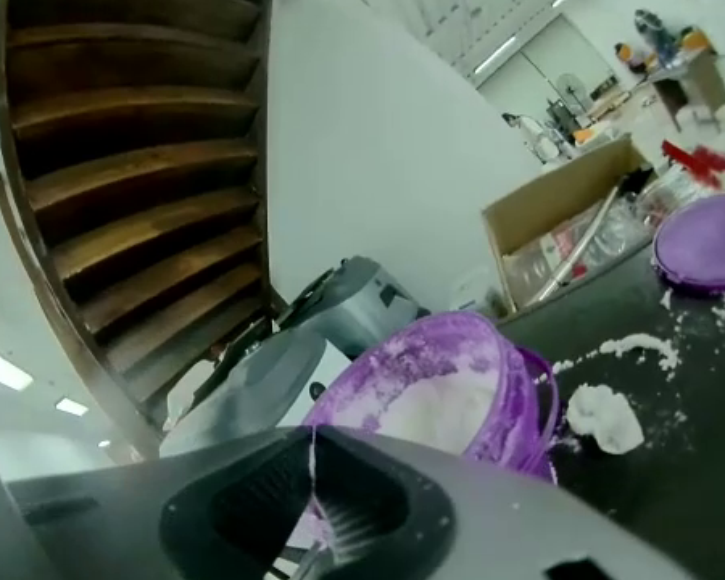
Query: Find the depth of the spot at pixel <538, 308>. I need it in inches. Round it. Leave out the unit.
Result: 14
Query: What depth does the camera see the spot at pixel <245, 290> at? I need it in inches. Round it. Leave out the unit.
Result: 67
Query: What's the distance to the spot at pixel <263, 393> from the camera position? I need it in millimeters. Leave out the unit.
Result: 411
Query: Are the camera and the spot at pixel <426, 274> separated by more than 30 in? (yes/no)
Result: yes
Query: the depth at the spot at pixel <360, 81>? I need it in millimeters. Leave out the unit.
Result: 979
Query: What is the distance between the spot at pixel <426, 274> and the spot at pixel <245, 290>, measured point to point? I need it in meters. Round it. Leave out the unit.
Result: 1.29
